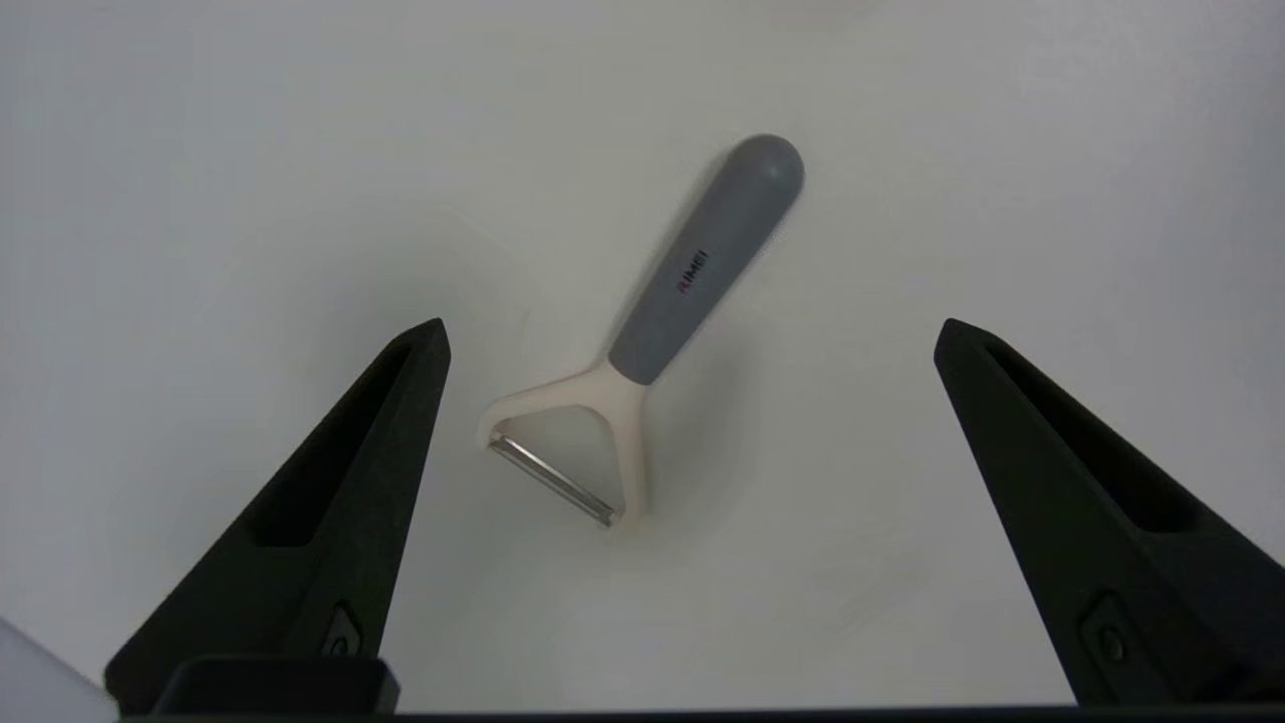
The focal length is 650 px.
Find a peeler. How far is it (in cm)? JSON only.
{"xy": [756, 184], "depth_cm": 18.2}
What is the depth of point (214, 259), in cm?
24.0
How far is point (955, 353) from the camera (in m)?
0.116
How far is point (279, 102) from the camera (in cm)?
22.1
